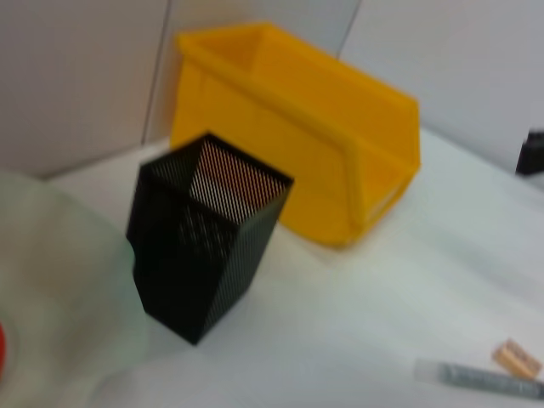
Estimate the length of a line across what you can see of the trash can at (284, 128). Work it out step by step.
Actual size ≈ 24.5 cm
Edge pixels: (178, 73), (404, 191)
Apparent size = √((404 - 178)² + (191 - 73)²) = 255 px
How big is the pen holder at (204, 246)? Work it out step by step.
Actual size ≈ 12.8 cm
Edge pixels: (156, 319), (229, 144)
Apparent size = √((229 - 156)² + (319 - 144)²) = 190 px
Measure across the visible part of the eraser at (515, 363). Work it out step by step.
Actual size ≈ 2.2 cm
Edge pixels: (509, 372), (525, 351)
Apparent size = √((525 - 509)² + (372 - 351)²) = 26 px
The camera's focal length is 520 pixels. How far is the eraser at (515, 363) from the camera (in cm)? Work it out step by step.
Depth = focal length × actual size / apparent size = 520 × 2.2 / 26 = 44.0 cm
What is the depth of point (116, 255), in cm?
32.1
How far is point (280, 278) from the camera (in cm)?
42.1
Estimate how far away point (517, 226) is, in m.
0.611
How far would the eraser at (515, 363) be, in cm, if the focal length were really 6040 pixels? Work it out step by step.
Depth = focal length × actual size / apparent size = 6040 × 2.2 / 26 = 511.1 cm
